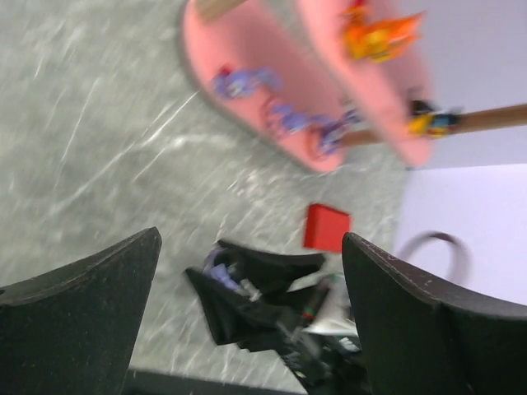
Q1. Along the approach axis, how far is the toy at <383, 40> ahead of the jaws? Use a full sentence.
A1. The approach-axis offset between the TCP and the toy at <383, 40> is 21.3cm.

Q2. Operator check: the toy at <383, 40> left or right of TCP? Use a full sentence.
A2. Compared with the jaws, the toy at <383, 40> is off to the right.

